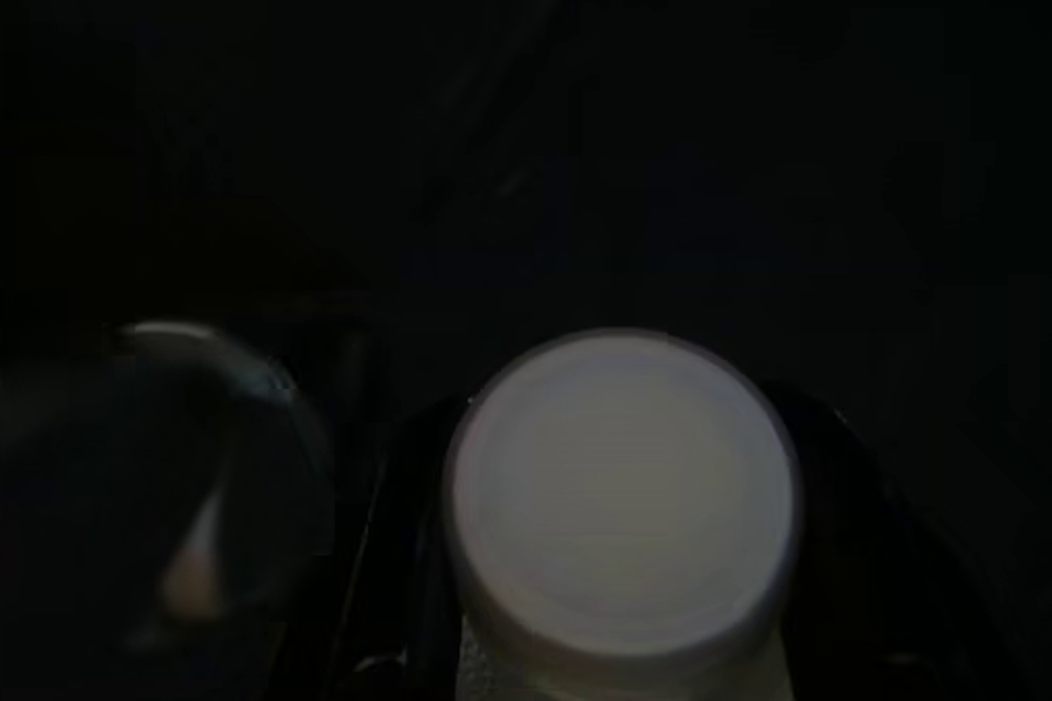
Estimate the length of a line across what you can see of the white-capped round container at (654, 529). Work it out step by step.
Real size ≈ 2.9 cm
Edge pixels: (448, 529), (799, 529)
Apparent size = 799 − 448 = 351 px
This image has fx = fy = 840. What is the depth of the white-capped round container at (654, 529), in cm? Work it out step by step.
Depth = focal length × real size / apparent size = 840 × 2.9 / 351 = 6.9 cm
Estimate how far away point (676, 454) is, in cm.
7.4
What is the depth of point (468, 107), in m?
0.64
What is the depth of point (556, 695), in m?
0.07
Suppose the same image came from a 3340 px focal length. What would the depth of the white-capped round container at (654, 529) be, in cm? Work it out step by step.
Depth = focal length × real size / apparent size = 3340 × 2.9 / 351 = 27.6 cm
